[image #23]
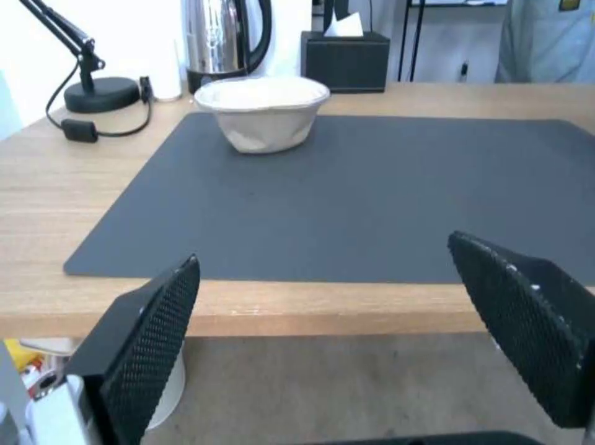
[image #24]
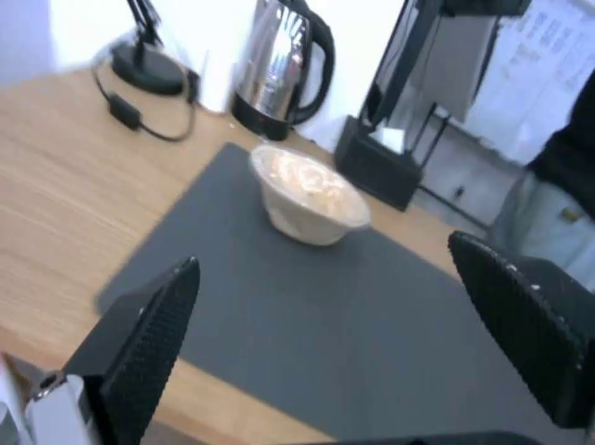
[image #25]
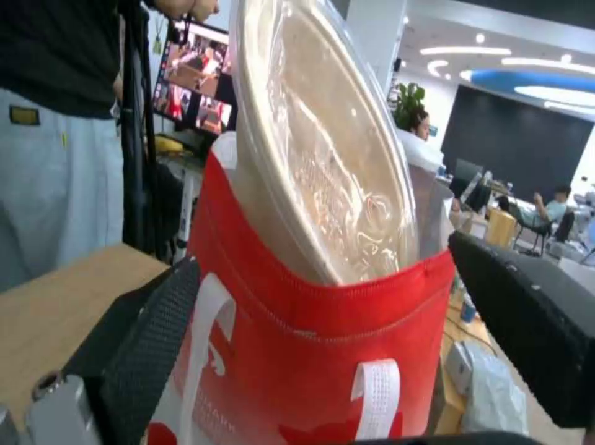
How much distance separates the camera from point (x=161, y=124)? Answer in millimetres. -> 1365 millimetres.
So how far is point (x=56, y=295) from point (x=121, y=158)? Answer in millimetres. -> 433 millimetres.
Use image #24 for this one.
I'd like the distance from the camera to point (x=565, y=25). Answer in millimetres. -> 2130 millimetres.
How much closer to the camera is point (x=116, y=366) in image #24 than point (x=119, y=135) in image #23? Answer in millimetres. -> 440 millimetres.
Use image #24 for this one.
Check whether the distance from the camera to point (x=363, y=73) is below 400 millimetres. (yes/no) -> No.
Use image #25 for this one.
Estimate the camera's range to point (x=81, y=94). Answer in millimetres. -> 680 millimetres.
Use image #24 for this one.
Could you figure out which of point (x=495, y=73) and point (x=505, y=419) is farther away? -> Point (x=495, y=73).
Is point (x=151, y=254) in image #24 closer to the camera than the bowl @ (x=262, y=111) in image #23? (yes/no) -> Yes.
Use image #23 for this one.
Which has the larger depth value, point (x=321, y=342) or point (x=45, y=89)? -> Point (x=321, y=342).
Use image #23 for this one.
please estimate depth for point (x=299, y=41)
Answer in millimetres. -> 785 millimetres.
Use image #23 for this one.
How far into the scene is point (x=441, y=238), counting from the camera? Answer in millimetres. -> 317 millimetres.
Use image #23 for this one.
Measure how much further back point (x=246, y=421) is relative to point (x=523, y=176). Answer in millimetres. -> 521 millimetres.
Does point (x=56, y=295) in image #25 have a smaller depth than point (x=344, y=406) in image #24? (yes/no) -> No.
